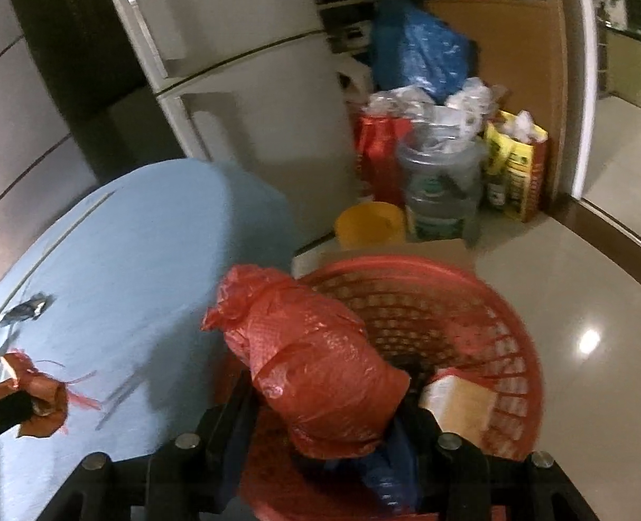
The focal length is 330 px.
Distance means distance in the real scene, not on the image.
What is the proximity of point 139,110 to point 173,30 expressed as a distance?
72.9 centimetres

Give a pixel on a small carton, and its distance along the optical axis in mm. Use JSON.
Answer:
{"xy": [458, 405], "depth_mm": 224}

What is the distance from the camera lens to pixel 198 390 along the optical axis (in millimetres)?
205

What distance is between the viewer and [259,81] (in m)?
0.840

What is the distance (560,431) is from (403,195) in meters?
0.860

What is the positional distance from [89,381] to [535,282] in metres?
1.124

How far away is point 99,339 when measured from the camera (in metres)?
0.252

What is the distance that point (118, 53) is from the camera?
103.3 cm

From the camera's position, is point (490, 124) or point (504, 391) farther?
point (490, 124)

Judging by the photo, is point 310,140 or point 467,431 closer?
point 467,431

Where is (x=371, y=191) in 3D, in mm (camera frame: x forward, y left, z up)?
(1194, -192, 262)

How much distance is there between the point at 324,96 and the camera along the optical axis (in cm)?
96.7

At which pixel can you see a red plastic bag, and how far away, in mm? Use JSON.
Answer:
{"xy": [308, 365], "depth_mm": 88}

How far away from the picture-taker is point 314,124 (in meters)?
1.001

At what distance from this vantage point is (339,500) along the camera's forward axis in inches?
8.67

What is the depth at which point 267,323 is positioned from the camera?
3.99 inches

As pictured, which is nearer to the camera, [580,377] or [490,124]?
[580,377]

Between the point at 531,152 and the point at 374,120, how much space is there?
1.789 ft

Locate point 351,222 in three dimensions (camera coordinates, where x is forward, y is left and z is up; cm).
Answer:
(96.9, -9.3, 11.5)
